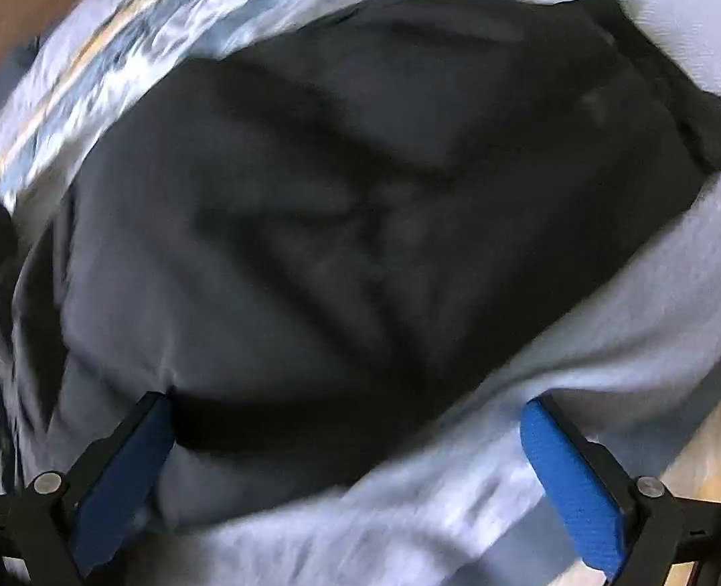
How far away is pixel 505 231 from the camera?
95mm

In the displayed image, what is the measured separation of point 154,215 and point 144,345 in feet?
0.119

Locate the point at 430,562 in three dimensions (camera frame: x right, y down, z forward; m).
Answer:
(0.020, 0.074, 0.095)

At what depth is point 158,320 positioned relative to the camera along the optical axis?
100 millimetres

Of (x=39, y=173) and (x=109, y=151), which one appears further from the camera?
(x=39, y=173)

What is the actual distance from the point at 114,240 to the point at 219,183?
0.135 ft

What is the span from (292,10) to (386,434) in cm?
29.1

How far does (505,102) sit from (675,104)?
0.080 meters

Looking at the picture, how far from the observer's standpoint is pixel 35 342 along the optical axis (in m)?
0.133

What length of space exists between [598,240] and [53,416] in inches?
7.37

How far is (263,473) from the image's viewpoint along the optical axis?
9.9 cm

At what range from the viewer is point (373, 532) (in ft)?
0.340

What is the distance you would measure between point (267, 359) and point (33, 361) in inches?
4.70

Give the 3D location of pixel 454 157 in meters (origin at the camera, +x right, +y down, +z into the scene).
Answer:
(0.024, -0.034, 0.097)

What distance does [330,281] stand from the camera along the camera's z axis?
9.5 cm

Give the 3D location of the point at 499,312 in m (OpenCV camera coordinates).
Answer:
(0.034, 0.005, 0.096)

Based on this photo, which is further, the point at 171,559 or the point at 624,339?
the point at 171,559

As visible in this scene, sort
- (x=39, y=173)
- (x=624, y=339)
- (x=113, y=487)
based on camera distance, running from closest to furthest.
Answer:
(x=113, y=487)
(x=624, y=339)
(x=39, y=173)

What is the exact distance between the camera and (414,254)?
0.310 ft

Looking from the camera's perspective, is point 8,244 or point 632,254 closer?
point 632,254

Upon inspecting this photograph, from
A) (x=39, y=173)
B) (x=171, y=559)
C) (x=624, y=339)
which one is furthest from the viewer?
(x=39, y=173)

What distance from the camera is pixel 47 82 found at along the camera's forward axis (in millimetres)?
828

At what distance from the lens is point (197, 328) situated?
9.6cm
